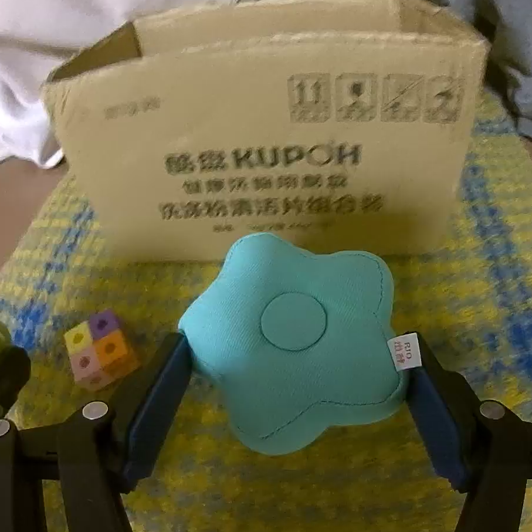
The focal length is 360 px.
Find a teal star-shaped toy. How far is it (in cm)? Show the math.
Location: (288, 331)
Edges: (197, 370), (392, 299)
Size in pixels = sqrt((392 - 197)^2 + (370 - 299)^2) = 208 px
Actual size: about 6.7 cm
Distance from the camera = focal length * actual size / size in pixels = 360 * 6.7 / 208 = 11.6 cm
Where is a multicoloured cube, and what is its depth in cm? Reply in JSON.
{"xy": [102, 355], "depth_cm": 18.8}
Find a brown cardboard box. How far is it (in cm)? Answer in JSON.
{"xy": [314, 119], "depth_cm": 16.7}
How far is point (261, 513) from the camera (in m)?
0.14
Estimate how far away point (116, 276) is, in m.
0.26
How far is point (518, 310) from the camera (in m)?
0.20
